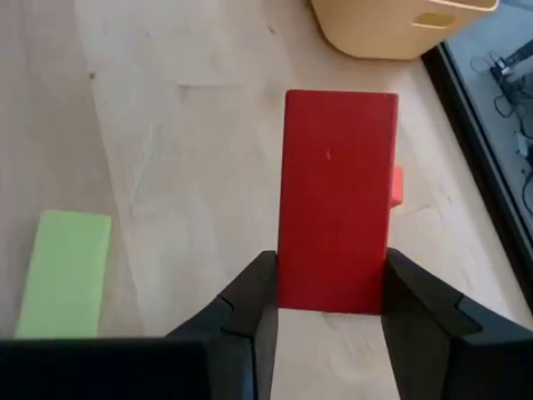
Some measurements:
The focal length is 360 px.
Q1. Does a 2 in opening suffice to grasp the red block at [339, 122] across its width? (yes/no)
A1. yes

